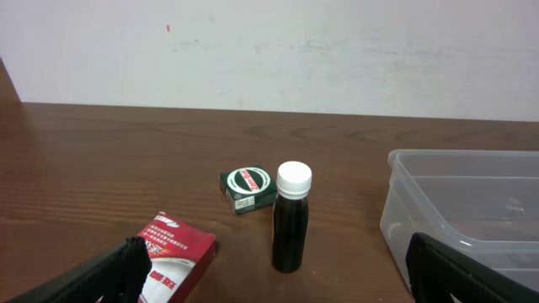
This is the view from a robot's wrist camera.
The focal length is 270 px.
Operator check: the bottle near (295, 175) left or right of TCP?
Right.
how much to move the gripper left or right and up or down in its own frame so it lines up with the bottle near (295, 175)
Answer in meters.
Right by 0.020 meters / down by 0.046 meters.
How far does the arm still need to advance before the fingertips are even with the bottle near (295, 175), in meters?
Roughly 0.127 meters.
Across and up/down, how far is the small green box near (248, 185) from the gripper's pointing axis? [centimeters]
Left by 3.0 centimeters / down by 12.0 centimeters.
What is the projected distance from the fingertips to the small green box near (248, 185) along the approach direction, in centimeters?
Roughly 22.4 centimeters.
